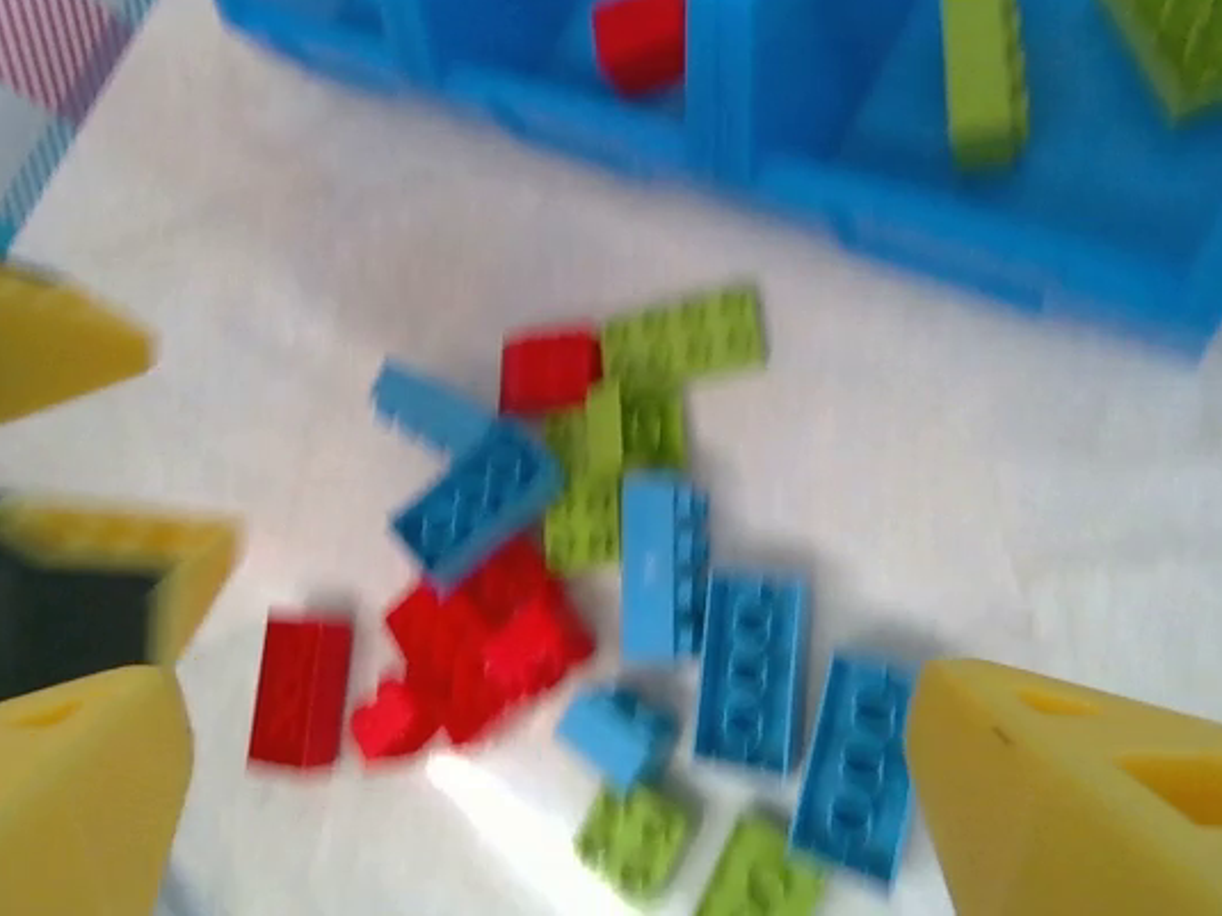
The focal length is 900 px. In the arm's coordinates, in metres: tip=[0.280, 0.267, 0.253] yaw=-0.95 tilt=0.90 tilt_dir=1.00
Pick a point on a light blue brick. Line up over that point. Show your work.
Light blue brick: at (757, 624)
Going straight down, the gripper lands at: (843, 704)
Error right in the picture ≈ -0.026 m
Error up in the picture ≈ 0.026 m
Picture right, in the arm's axes = (cos(yaw), sin(yaw)) = (cos(-0.95), sin(-0.95)) = (0.582, -0.813)
Picture up, in the arm's axes = (-sin(yaw), cos(yaw)) = (0.813, 0.582)
Move = error right × picture right + error up × picture up = -0.026 × (0.582, -0.813) + 0.026 × (0.813, 0.582) = (0.006, 0.036) m
New position = tip + move = (0.280, 0.267) + (0.006, 0.036) = (0.286, 0.303) m
Length of the move = √(0.006² + 0.036²) = 0.036 m
Lined up before the move (within 0.02 m)? 0.036 ≥ 0.02, so no
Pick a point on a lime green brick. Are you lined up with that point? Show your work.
Lime green brick: at (1188, 7)
Going straight down, the gripper lands at: (843, 704)
Error right in the picture ≈ 0.134 m
Error up in the picture ≈ 0.210 m
Picture right, in the arm's axes = (cos(yaw), sin(yaw)) = (cos(-0.95), sin(-0.95)) = (0.582, -0.813)
Picture up, in the arm's axes = (-sin(yaw), cos(yaw)) = (0.813, 0.582)
Move = error right × picture right + error up × picture up = 0.134 × (0.582, -0.813) + 0.210 × (0.813, 0.582) = (0.249, 0.013) m
New position = tip + move = (0.280, 0.267) + (0.249, 0.013) = (0.529, 0.280) m
Length of the move = √(0.249² + 0.013²) = 0.249 m
Lined up (within 0.02 m)? 0.249 ≥ 0.02, so no
